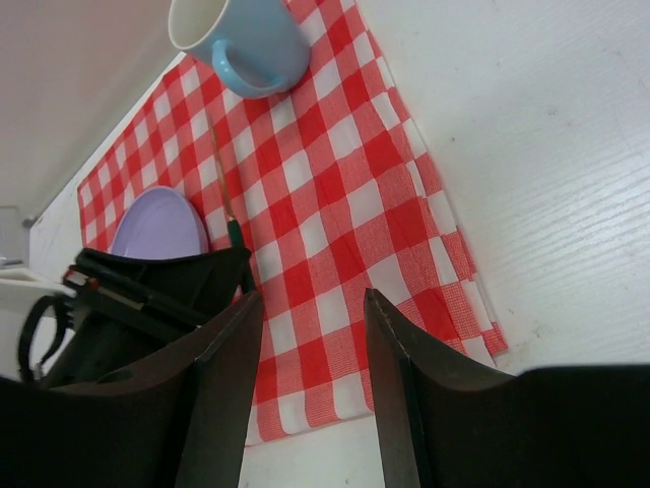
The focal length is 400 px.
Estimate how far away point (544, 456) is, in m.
0.034
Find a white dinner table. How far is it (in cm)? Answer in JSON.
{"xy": [528, 151], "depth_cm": 24.1}
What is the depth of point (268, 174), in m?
0.376
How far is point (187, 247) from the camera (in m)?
0.432
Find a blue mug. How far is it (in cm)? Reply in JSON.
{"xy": [244, 41], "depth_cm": 30.3}
